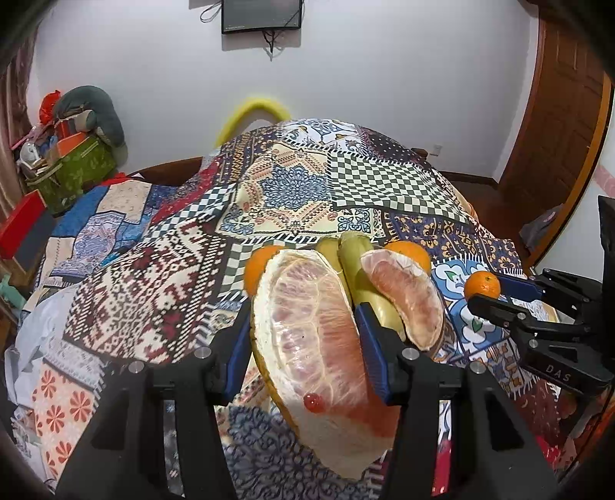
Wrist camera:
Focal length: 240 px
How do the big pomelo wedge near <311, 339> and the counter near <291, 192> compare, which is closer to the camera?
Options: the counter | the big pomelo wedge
the big pomelo wedge
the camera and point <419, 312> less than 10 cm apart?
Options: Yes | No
No
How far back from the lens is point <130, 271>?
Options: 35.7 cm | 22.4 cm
22.4 cm
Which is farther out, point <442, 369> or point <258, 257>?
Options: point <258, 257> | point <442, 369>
point <258, 257>
